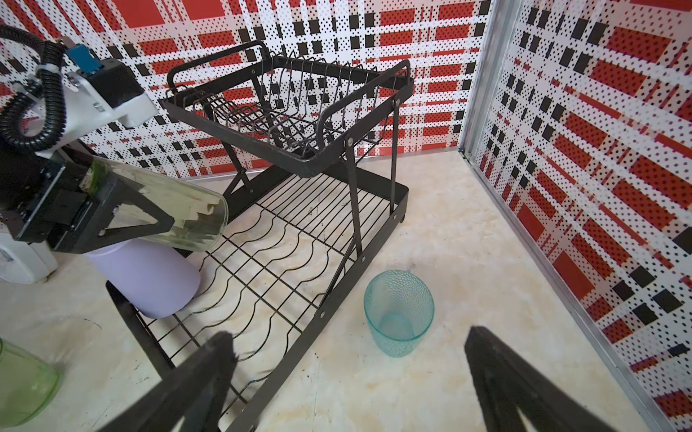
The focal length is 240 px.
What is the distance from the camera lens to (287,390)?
30.4 centimetres

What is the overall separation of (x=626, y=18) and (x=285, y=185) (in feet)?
1.92

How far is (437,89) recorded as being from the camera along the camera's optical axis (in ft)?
1.88

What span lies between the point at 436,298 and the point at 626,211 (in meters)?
0.26

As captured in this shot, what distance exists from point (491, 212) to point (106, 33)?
798 mm

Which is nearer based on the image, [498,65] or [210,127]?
[210,127]

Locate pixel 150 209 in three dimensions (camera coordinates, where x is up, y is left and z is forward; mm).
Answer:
(2, 199, 240)

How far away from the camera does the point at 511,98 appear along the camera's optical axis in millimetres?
494

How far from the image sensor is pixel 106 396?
316 millimetres

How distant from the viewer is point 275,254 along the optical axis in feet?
1.45

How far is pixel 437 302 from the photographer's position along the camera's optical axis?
36.2 cm

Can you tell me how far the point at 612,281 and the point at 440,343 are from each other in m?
0.26

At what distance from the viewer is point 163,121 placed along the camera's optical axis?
0.58 meters

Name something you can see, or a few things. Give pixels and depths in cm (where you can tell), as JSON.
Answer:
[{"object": "teal cup", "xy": [399, 314]}, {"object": "worktop", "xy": [431, 231], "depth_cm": 45.2}, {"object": "lavender tumbler", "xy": [150, 276], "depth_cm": 31.7}, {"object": "clear green tumbler", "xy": [202, 220]}]

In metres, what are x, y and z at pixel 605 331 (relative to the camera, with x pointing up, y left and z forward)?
(-0.166, -0.375, 0.356)

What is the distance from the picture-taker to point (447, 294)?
37.0 centimetres

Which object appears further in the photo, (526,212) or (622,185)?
(526,212)

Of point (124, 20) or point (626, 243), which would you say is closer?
point (626, 243)
